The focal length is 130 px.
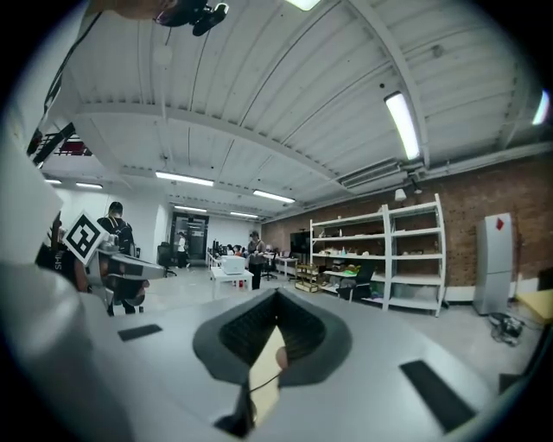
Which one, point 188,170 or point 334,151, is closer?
point 334,151

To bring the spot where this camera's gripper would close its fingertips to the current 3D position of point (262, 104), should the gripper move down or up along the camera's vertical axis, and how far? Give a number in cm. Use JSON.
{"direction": "up", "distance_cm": 149.3}

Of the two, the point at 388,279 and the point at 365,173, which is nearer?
the point at 388,279

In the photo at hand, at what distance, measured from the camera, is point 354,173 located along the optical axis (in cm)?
246.8

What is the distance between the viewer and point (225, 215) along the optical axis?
5.514 m

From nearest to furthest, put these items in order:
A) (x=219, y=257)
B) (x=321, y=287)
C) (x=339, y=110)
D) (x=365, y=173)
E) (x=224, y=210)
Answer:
(x=339, y=110) → (x=365, y=173) → (x=321, y=287) → (x=219, y=257) → (x=224, y=210)

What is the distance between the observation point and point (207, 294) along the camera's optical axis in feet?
8.612

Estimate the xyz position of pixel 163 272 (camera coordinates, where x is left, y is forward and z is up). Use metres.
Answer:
(3.640, 3.256, -1.591)

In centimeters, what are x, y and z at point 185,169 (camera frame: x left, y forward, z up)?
(214.4, 255.5, 124.6)

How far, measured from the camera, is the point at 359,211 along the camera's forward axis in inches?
120.08

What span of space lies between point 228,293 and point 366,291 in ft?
9.682

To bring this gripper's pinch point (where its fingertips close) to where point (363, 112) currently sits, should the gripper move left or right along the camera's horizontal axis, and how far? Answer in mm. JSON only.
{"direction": "right", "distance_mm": 1110}

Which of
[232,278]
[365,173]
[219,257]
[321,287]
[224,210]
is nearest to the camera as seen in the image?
[232,278]

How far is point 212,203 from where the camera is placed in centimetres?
474.1

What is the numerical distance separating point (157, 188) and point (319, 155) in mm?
4668

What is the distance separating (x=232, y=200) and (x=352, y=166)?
12.957ft

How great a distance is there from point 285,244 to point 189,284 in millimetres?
3796

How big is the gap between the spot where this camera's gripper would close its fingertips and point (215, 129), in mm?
1983

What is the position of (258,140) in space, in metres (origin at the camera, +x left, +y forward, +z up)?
(0.273, 1.736, 1.227)

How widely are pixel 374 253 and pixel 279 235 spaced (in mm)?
4001

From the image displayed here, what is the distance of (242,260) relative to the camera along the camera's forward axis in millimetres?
1955

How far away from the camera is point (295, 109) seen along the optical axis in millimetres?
1313

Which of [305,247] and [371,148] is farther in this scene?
[305,247]

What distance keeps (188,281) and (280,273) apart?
3.438 meters

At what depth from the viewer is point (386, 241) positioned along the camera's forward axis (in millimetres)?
1936

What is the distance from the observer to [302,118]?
4.754 feet

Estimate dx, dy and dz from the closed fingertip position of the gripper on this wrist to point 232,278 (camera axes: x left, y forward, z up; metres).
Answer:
(0.659, 1.675, -0.767)
